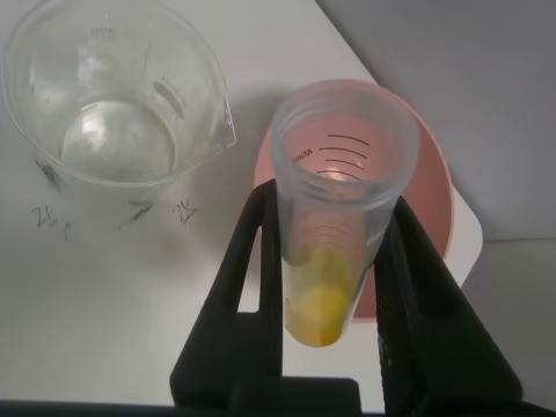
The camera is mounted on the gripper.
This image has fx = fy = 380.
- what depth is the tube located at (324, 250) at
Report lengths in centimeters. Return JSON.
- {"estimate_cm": 10.3}
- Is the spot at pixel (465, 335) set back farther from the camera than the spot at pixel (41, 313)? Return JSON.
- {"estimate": false}
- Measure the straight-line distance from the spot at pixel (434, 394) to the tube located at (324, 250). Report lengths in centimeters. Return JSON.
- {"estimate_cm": 4.8}
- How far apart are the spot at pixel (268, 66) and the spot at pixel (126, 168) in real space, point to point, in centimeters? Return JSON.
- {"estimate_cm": 13.1}
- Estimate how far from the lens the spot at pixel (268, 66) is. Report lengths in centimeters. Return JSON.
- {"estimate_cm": 29.1}
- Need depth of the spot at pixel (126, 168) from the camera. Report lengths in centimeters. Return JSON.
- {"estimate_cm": 24.0}
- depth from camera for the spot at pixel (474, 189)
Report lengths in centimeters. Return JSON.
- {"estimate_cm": 35.7}
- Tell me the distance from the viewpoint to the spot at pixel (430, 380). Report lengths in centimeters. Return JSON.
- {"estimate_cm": 6.4}
